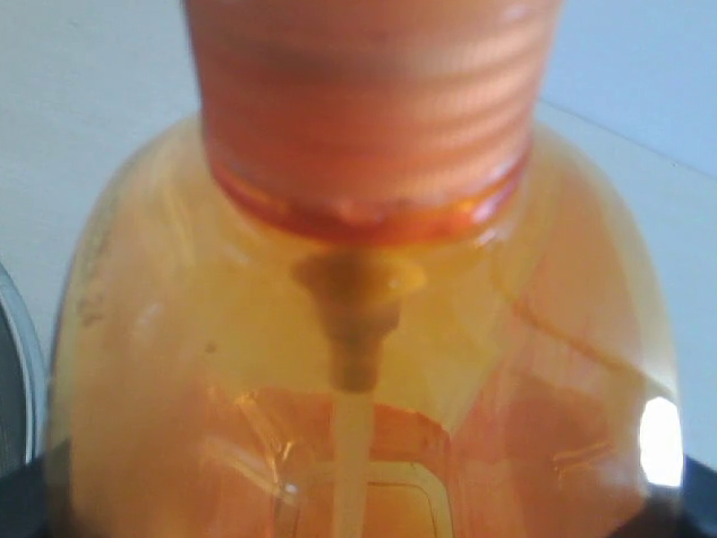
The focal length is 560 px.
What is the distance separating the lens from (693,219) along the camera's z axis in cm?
54.1

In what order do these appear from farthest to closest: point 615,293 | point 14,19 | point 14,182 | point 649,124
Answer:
point 649,124 > point 615,293 > point 14,19 > point 14,182

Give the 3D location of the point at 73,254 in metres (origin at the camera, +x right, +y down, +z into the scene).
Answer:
(-0.143, -0.008, 0.282)

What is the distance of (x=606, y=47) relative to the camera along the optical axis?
0.472 m

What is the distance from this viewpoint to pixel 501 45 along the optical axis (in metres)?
0.449

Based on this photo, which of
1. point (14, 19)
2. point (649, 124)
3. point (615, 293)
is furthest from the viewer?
point (649, 124)

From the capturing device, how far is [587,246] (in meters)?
0.451

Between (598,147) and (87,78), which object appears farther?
(598,147)

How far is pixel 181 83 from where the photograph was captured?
1.223 ft

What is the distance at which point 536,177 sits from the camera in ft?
1.579

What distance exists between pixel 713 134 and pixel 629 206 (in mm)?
114

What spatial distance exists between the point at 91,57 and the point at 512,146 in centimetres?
33.3

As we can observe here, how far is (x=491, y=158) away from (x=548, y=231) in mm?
78

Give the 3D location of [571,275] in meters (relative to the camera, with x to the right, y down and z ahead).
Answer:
(0.160, 0.005, 0.424)

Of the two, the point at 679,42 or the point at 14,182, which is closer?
the point at 14,182

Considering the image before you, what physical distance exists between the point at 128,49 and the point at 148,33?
0.026 meters

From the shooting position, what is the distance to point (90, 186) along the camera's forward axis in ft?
0.990

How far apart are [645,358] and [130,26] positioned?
42.6cm

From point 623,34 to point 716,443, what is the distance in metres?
0.323

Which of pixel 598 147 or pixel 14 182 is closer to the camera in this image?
pixel 14 182

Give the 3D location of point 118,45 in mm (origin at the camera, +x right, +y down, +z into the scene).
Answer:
(-158, -147, 365)

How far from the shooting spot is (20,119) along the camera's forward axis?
0.302 metres

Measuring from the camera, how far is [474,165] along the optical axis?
45.4cm
